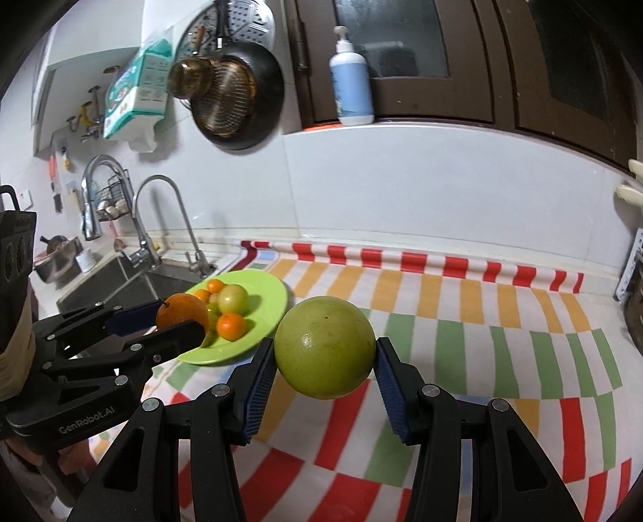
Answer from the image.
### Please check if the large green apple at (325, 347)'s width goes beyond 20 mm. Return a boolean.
True

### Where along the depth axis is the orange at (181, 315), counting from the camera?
138 mm

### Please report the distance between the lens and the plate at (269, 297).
387 mm

